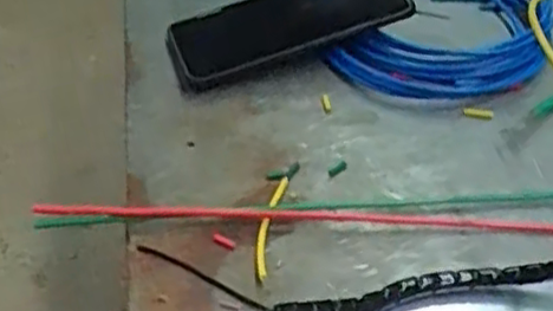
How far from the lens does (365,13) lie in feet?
1.832

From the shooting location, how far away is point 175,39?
561mm

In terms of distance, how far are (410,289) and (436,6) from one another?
29.9 centimetres

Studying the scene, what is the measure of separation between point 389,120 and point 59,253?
818 millimetres

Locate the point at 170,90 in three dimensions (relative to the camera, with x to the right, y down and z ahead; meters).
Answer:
(-0.071, -0.043, 0.531)

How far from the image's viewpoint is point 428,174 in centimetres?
47.7

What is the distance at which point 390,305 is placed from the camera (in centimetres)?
39.1

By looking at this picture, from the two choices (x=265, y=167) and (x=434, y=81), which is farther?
(x=434, y=81)

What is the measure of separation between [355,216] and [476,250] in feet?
0.231

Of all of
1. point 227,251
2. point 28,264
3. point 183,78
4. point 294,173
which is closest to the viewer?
point 227,251

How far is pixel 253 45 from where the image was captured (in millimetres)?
539

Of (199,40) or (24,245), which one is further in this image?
(24,245)

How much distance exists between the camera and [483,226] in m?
0.455

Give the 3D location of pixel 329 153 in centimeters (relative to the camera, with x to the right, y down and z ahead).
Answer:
(3.2, -0.1, 48.9)

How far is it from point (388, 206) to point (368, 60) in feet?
0.416

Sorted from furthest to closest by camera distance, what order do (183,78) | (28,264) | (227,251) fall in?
1. (28,264)
2. (183,78)
3. (227,251)

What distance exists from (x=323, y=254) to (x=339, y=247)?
0.035ft

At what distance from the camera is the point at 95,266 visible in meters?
1.207

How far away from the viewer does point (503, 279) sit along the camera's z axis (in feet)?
1.305

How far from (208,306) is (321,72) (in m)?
0.198

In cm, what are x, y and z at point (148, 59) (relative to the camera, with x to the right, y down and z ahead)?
(-9.0, -6.7, 55.6)

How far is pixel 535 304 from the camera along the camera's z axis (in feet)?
1.327

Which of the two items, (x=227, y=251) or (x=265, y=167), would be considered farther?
(x=265, y=167)
